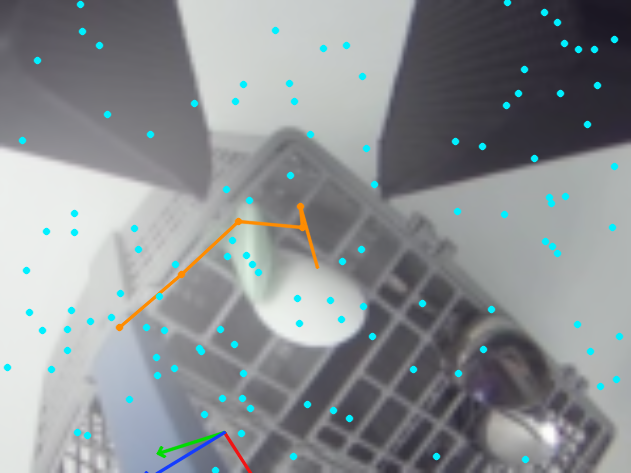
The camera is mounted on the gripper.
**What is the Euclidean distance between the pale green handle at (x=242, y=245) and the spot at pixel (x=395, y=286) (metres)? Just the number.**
0.065

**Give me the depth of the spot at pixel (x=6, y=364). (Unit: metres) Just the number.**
0.246

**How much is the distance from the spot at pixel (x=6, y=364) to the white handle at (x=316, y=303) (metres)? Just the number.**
0.190

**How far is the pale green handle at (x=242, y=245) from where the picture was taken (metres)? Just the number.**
0.131

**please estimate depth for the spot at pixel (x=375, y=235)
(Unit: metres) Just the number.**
0.173

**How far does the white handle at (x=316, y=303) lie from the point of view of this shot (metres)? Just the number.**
0.137

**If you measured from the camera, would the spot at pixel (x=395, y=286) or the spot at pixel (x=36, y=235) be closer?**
spot at pixel (x=395, y=286)

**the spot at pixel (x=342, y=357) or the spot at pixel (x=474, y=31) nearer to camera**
spot at pixel (x=474, y=31)

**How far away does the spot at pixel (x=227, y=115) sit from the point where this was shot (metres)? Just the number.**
0.264

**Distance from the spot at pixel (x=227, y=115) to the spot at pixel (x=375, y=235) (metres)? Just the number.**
0.122

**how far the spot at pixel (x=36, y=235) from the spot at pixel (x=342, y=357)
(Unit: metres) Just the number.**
0.153

